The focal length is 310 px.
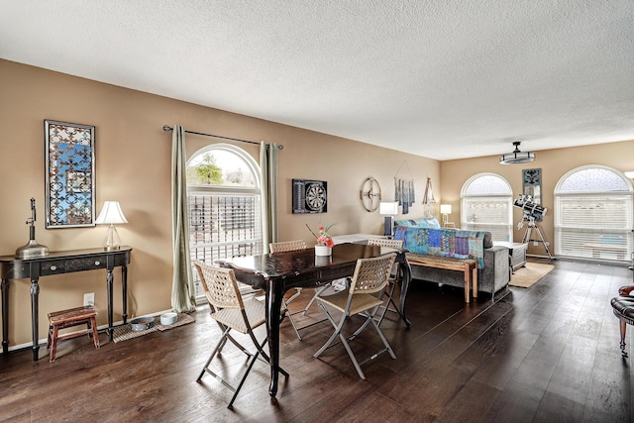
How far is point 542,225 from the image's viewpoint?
25.2ft

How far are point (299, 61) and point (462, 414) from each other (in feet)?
10.3

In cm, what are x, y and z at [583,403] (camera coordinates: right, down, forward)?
(179, 129, 205)

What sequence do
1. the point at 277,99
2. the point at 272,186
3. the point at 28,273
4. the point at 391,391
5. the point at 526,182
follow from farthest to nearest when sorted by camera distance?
the point at 526,182, the point at 272,186, the point at 277,99, the point at 28,273, the point at 391,391

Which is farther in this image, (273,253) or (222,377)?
(273,253)

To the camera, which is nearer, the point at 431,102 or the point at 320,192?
the point at 431,102

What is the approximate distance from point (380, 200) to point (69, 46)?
6.03m

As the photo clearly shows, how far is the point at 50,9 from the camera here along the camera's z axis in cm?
218

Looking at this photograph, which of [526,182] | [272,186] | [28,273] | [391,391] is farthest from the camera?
[526,182]

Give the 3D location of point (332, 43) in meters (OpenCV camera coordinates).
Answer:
(0.13, -1.45, 2.63)

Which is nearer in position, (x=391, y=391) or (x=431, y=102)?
(x=391, y=391)

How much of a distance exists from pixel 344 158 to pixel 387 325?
3754 millimetres

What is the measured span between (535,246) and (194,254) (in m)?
8.07

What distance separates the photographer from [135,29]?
241 cm

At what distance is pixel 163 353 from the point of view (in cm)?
285

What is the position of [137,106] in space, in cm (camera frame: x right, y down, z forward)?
(-213, -124, 362)

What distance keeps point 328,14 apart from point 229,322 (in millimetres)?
2414

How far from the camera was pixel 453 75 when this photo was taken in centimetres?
329

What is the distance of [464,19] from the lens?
2.29 m

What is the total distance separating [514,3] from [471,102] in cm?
216

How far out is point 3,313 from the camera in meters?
2.82

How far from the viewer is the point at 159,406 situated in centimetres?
207

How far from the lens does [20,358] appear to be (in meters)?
2.79
